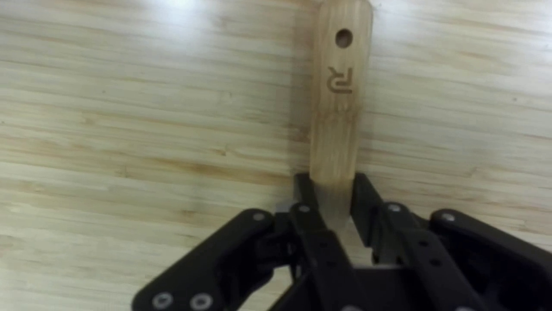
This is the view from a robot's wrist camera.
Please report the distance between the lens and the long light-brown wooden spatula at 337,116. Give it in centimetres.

Somewhere near 14cm.

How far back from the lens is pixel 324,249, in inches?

The camera is 4in from pixel 324,249.

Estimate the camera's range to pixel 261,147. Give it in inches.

7in, roughly.

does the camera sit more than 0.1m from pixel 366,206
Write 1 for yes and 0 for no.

1

